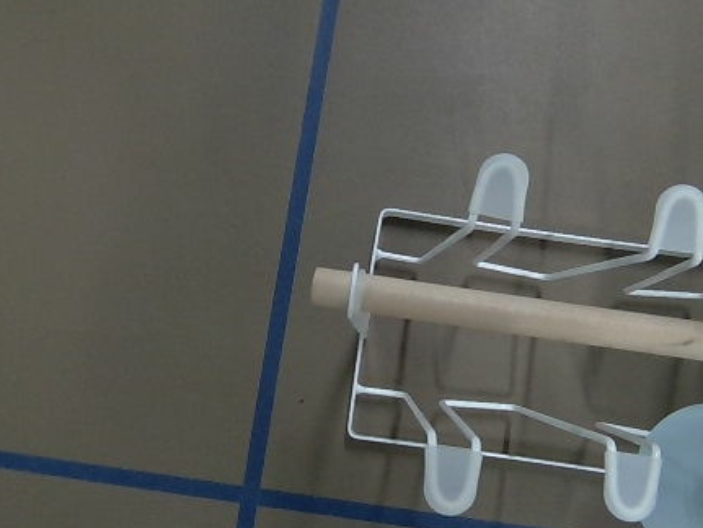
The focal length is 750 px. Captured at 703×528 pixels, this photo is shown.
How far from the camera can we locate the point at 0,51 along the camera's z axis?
0.474m

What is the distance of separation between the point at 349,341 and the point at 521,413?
105 millimetres

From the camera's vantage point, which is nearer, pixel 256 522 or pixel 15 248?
pixel 256 522

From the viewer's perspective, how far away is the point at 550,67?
45.1cm

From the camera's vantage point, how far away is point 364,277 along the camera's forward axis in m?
0.262

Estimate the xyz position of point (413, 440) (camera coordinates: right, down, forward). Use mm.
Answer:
(35, 100, 420)

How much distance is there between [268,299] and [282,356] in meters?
0.034

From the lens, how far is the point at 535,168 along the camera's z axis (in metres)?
0.443

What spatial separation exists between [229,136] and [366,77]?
89mm

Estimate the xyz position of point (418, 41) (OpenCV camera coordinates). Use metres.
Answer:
(0.040, -0.133, 0.459)

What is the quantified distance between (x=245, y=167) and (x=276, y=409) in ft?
0.473

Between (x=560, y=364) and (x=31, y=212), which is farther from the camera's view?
(x=31, y=212)

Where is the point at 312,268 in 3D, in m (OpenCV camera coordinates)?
(-0.023, 0.003, 0.442)

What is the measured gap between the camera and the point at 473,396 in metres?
0.422

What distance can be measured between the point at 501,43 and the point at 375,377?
0.212 m

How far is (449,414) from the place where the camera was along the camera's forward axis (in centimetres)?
41.6

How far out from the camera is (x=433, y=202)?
1.452 feet

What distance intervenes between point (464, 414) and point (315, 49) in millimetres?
234

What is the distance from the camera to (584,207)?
43.7 centimetres

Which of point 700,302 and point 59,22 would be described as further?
point 59,22

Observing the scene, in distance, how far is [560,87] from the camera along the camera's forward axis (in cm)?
44.9
